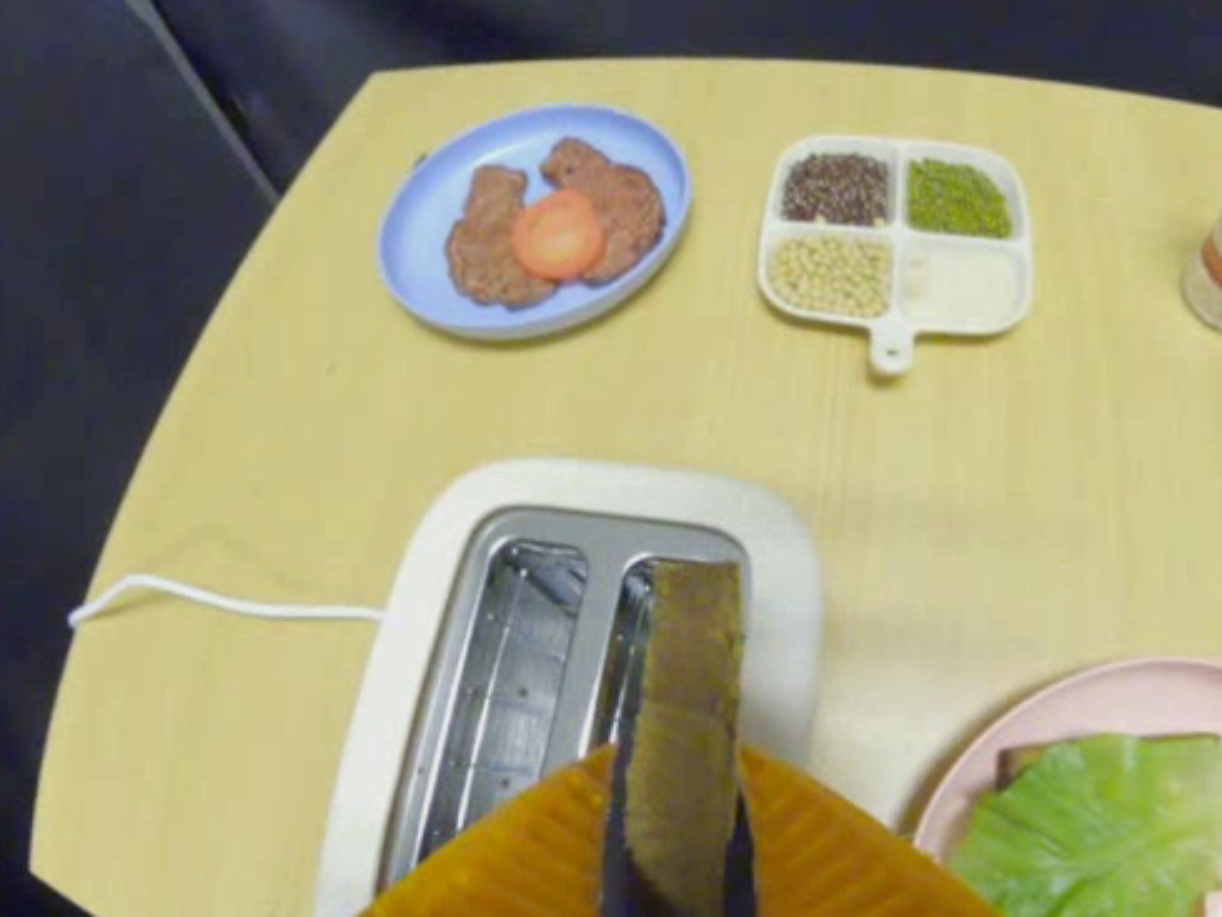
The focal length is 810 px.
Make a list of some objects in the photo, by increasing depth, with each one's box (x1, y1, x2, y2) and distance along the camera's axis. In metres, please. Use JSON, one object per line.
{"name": "white divided tray", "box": [756, 135, 1034, 376], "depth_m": 0.441}
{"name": "tomato slice", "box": [511, 190, 603, 283], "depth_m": 0.463}
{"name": "brown meat patty", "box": [446, 165, 558, 308], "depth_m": 0.467}
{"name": "brown meat patty", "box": [541, 138, 666, 286], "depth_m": 0.483}
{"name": "blue plate", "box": [378, 105, 691, 341], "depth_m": 0.499}

